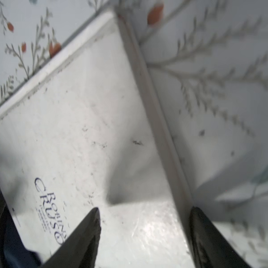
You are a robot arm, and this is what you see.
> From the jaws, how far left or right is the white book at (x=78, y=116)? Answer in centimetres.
4.5 left
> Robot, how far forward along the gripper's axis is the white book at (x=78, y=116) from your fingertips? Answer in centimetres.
3.7
